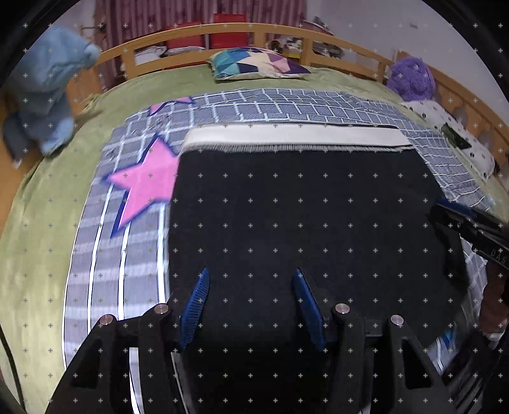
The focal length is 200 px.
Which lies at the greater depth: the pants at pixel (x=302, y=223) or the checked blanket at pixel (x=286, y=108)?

the checked blanket

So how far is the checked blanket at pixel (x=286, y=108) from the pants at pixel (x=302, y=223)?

31.8 cm

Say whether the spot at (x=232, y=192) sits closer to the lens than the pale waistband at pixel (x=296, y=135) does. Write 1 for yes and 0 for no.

1

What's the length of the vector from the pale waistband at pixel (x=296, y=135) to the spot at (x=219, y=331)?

19.3 cm

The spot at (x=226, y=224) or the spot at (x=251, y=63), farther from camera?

the spot at (x=251, y=63)

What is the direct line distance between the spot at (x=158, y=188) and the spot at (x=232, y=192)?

12.3 cm

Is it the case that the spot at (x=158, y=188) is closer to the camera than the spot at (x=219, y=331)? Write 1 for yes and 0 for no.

0

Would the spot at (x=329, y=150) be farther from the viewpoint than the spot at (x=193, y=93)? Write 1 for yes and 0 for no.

0

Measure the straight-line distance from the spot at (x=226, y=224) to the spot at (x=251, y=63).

68.5 cm

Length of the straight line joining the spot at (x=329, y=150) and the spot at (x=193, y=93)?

48.5 cm

